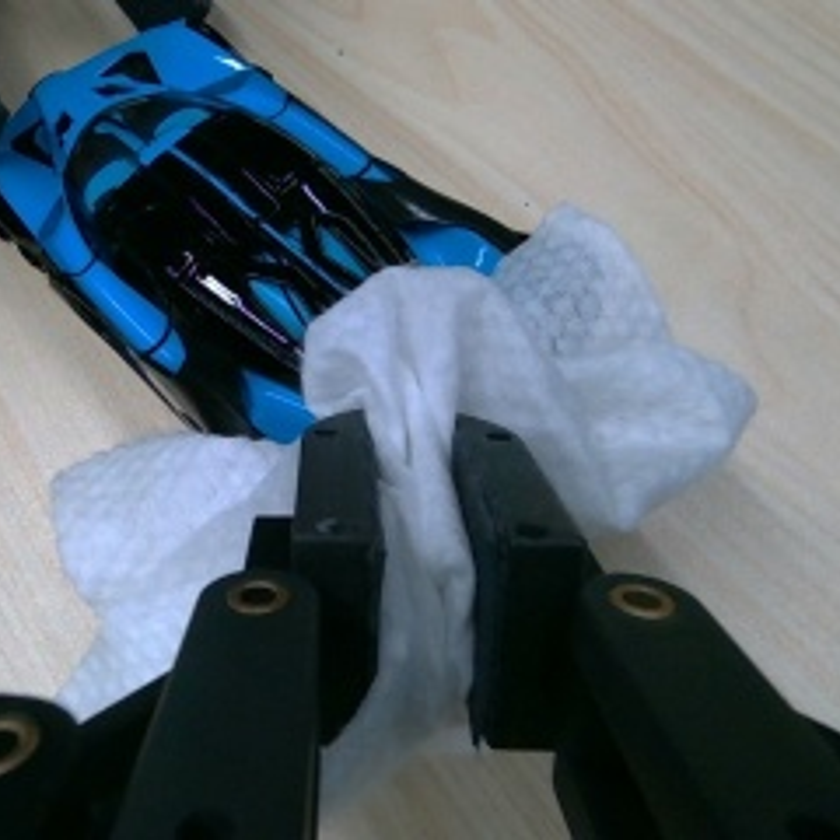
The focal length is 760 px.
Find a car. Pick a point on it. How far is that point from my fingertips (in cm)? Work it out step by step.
Where the fingertips would meet: pixel (388, 464), depth ≈ 11.2 cm
Car: pixel (201, 211), depth ≈ 15.0 cm
Ahead = object depth − fingertip depth = 15.0 − 11.2 = 3.8 cm
Right of the fingertips ≈ -3.4 cm
Down from the fingertips ≈ -4.7 cm
Total distance = √(ahead² + right² + down²) = √(3.8² + (-3.4)² + (-4.7)²) = 6.9 cm
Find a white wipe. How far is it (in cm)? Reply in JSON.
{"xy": [537, 351], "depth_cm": 10.2}
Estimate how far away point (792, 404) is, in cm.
14.6
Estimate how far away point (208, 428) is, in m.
0.141
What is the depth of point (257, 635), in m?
0.062
